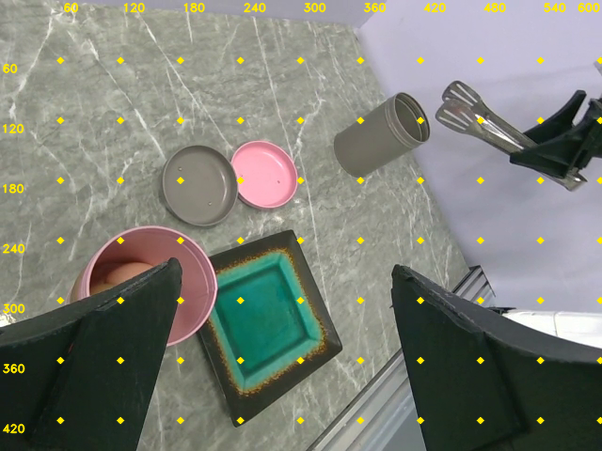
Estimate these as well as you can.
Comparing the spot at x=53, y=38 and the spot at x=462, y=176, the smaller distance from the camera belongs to the spot at x=53, y=38.
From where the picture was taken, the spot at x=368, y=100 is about 88 centimetres away.
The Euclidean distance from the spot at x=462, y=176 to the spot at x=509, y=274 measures 28 centimetres.
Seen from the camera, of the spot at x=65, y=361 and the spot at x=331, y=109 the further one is the spot at x=331, y=109.
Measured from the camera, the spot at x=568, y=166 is 54 centimetres away.
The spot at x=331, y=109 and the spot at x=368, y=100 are 15 centimetres apart.
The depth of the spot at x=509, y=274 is 92 centimetres.
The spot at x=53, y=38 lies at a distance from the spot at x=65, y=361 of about 55 centimetres.
